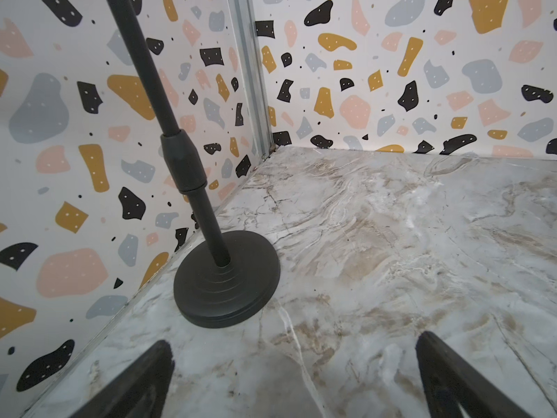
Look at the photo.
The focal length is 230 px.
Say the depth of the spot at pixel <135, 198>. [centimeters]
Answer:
Looks like 31.8 centimeters.
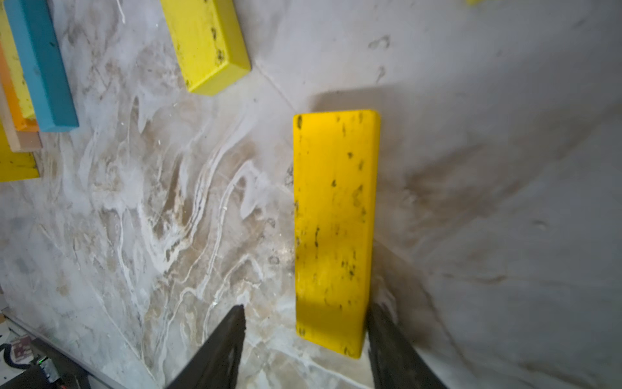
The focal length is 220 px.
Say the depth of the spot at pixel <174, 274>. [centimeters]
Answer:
Looks like 15.9 centimeters.
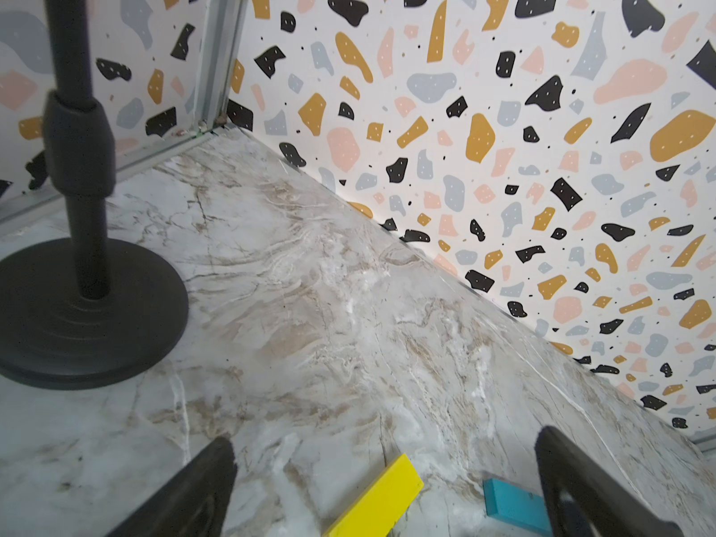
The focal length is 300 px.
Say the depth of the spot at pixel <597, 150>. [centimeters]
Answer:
Looks like 41.0 centimeters.
